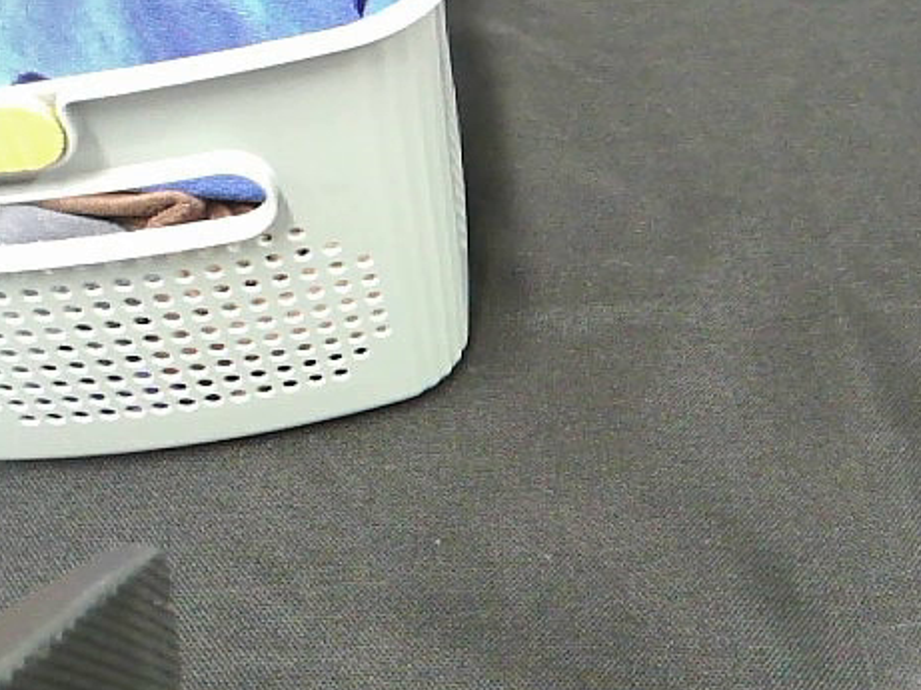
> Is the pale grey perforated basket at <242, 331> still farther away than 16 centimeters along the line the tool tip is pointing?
Yes
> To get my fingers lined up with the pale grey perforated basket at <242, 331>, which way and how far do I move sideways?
0.12 meters to the left.
